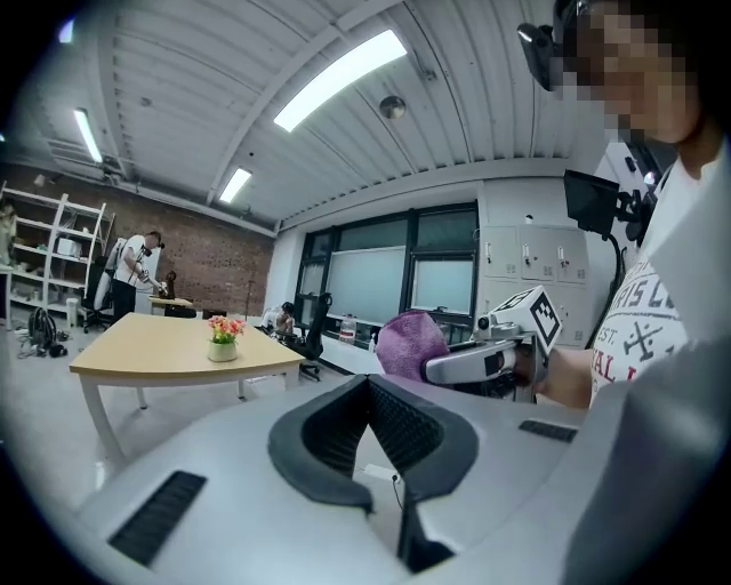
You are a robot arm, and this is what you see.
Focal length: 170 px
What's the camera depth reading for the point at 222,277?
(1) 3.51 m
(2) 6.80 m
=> 1
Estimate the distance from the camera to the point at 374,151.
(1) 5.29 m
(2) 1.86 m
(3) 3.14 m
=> 2
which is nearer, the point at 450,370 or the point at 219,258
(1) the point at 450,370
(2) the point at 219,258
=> 1
